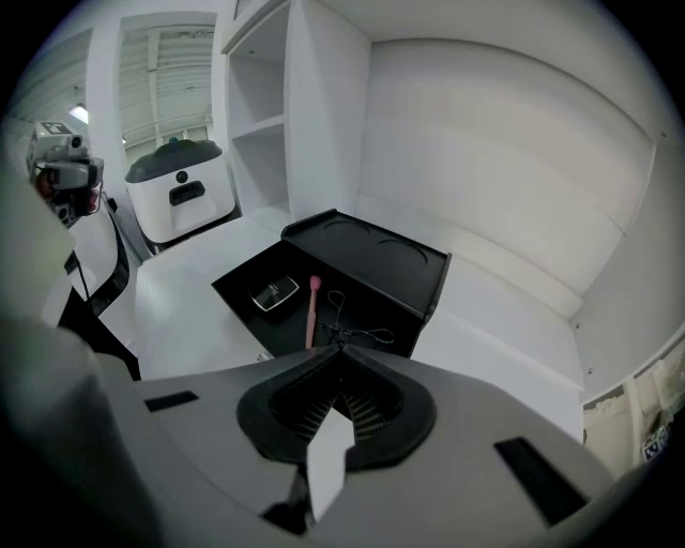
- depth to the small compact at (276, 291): 22 cm
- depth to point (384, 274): 20 cm
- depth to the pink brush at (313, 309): 22 cm
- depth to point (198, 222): 61 cm
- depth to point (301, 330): 20 cm
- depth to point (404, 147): 32 cm
